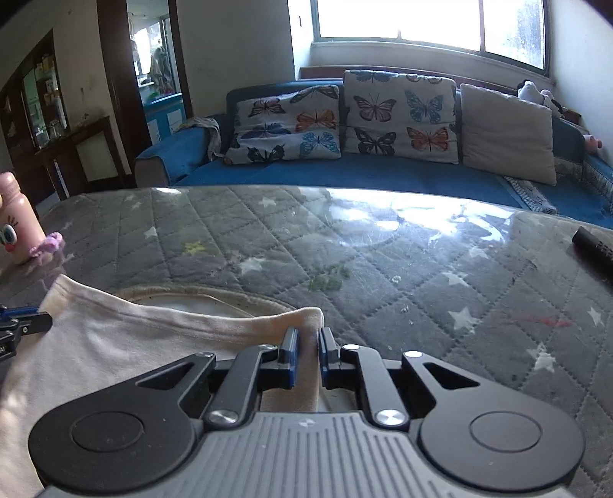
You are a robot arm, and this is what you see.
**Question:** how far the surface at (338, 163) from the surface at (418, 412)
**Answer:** 1326 mm

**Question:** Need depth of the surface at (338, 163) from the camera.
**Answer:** 1281 mm

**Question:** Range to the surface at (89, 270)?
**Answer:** 265 mm

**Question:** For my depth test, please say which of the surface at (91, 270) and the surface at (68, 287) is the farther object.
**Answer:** The surface at (91, 270)

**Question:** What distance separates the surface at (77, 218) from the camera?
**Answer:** 385 mm

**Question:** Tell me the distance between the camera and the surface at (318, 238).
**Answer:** 271 mm

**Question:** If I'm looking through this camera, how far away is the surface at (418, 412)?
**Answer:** 65 mm

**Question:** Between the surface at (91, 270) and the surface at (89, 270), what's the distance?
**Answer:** 7 mm

